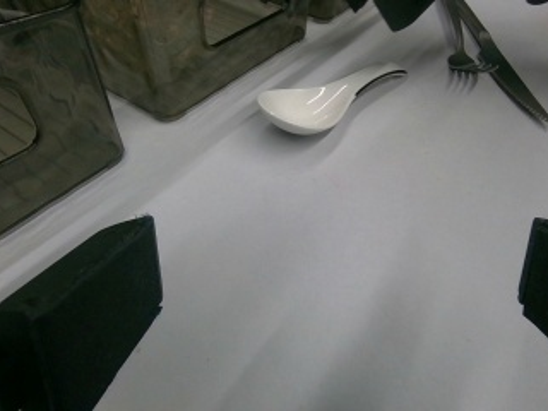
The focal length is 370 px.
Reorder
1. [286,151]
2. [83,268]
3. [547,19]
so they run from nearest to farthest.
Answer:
1. [83,268]
2. [286,151]
3. [547,19]

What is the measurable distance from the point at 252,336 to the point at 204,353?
0.018 metres

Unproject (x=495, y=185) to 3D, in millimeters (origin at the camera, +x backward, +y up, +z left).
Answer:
(-199, 11, -125)

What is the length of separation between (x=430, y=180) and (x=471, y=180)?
0.081 feet

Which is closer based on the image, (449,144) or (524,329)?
(524,329)

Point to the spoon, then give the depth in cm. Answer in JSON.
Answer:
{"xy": [321, 98], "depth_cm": 22.8}

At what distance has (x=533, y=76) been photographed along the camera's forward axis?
0.277 meters

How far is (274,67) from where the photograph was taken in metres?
0.267

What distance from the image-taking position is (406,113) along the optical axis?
0.781ft

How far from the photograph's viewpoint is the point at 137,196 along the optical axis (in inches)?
7.38

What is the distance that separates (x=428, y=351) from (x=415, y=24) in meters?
0.294

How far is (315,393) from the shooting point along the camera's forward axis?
5.14 inches

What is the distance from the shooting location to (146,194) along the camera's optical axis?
0.188 m

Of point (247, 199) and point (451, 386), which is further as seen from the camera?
point (247, 199)

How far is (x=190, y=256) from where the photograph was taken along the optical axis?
16.6 cm

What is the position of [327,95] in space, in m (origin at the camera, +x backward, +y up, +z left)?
(-0.231, 0.069, -0.034)

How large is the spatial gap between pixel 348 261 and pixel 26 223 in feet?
0.475

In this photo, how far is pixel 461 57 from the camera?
0.933 feet
